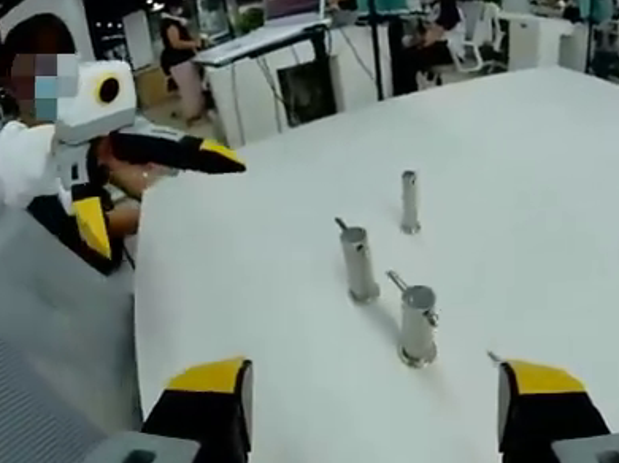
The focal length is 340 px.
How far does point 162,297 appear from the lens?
1.074 feet

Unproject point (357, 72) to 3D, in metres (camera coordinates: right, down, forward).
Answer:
(0.282, -1.001, 1.943)

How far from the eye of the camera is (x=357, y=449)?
0.177 meters

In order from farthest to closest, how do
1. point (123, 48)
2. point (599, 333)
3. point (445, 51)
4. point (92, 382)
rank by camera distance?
point (123, 48) > point (445, 51) > point (92, 382) > point (599, 333)

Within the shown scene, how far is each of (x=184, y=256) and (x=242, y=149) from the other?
27.5 cm

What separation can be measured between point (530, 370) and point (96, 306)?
1.159 ft

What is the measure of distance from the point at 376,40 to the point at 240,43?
1.256 m

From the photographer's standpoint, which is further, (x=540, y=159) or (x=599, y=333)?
(x=540, y=159)

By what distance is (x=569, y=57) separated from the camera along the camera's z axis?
2409mm

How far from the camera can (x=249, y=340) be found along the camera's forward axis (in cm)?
26.4

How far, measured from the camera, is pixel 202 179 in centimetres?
52.3

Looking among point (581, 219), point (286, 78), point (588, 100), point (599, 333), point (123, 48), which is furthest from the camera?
point (123, 48)

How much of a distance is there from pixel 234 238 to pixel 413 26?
2321 millimetres

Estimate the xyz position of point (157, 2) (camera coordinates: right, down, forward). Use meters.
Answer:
(-2.430, -3.342, 3.849)

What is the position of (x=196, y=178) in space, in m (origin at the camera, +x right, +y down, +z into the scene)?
(-0.190, -0.086, 0.536)

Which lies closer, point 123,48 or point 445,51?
point 445,51

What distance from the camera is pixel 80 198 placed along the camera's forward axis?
0.634 ft

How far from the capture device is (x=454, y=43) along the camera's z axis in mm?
1962

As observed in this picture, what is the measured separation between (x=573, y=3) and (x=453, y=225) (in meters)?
4.093

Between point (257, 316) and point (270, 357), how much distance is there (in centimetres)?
4.5

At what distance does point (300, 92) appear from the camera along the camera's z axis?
240.0 cm

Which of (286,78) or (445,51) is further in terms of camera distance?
(286,78)

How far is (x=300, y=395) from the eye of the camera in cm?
21.6
